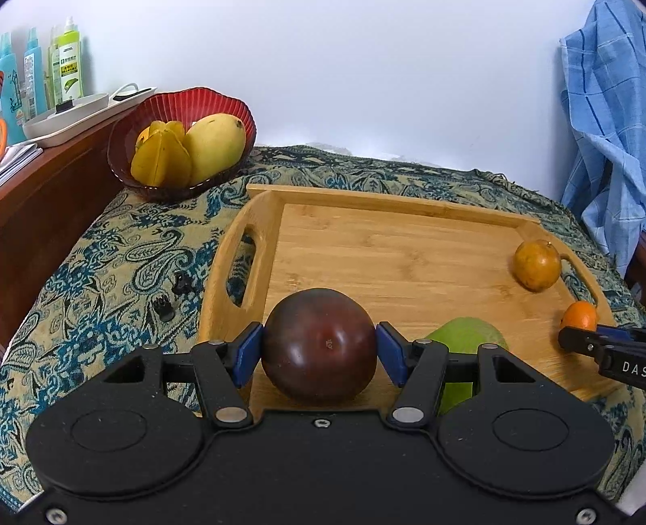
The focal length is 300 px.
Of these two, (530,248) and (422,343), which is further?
(530,248)

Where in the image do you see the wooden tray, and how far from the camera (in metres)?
(403, 250), 0.281 metres

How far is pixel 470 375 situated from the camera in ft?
0.30

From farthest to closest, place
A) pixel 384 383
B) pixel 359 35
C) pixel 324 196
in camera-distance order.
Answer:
pixel 359 35
pixel 324 196
pixel 384 383

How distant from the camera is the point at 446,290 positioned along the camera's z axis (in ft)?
0.80

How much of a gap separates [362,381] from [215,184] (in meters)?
0.30

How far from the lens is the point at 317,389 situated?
12.5cm

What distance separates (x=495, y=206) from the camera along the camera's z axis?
0.41 m

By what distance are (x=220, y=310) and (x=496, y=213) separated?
1.094 feet

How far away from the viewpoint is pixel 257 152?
0.48 meters

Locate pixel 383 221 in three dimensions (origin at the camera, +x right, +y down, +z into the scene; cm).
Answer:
(6.5, -3.6, 31.5)

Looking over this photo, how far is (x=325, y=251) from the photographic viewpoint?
0.884ft

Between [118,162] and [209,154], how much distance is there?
13.9cm

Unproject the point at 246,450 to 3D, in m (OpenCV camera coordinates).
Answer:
(-0.015, 0.039, 0.049)

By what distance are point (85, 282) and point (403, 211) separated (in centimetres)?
35.3

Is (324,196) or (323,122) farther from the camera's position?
(323,122)

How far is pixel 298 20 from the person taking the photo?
17.05 inches

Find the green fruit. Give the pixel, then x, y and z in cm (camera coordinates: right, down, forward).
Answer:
(464, 335), at (7.4, 4.2, 14.1)

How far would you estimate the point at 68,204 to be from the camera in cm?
30.0
